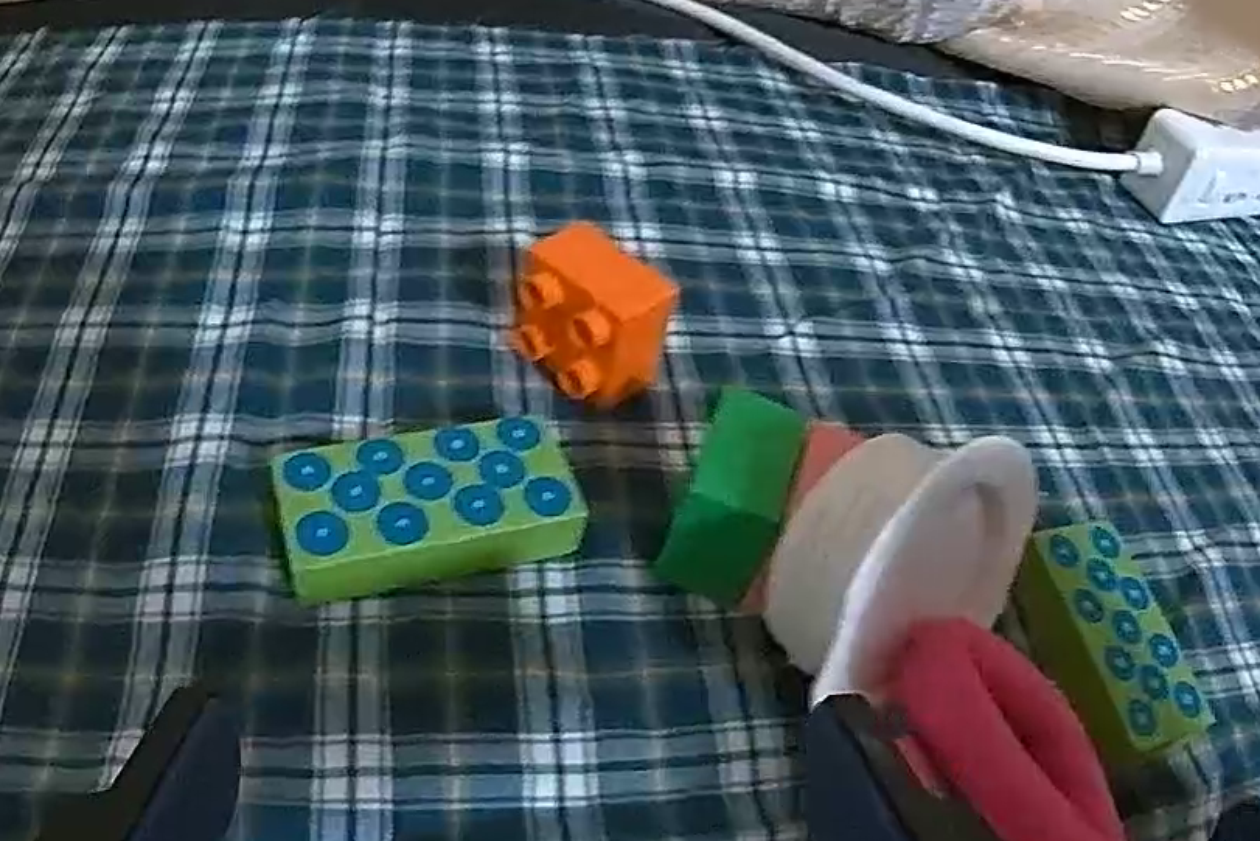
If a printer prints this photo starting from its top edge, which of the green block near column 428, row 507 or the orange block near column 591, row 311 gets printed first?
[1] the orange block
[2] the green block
[1] the orange block
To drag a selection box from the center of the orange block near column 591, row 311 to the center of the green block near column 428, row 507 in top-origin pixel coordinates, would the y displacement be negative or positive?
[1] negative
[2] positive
[2] positive
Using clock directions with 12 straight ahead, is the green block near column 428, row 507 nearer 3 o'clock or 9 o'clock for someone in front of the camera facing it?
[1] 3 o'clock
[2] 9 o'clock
[1] 3 o'clock
